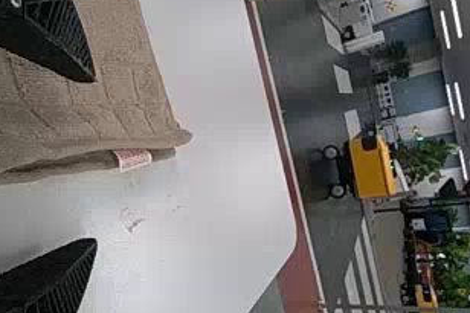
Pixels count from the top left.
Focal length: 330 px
length the yellow vehicle seen at (368, 151) please
0.73 metres.
